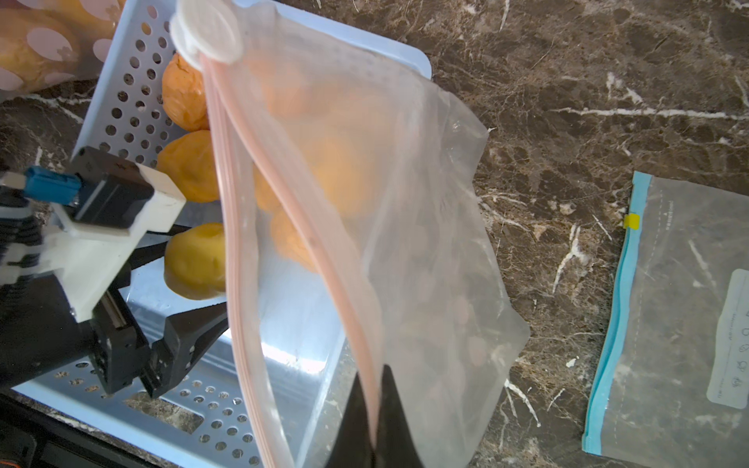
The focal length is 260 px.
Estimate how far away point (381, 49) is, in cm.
20.3
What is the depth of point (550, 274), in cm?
27.1
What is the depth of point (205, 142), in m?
0.229
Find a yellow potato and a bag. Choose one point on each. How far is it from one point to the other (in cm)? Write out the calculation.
Yellow potato: pixel (196, 249), depth: about 23.1 cm
Bag: pixel (667, 408), depth: about 26.0 cm
Gap in the image plane: about 47.3 cm
Depth gap = 26.0 - 23.1 = 2.9 cm
Distance = sqrt(gap in the image plane^2 + depth gap^2) = sqrt(47.3^2 + 2.9^2) = 47.4 cm
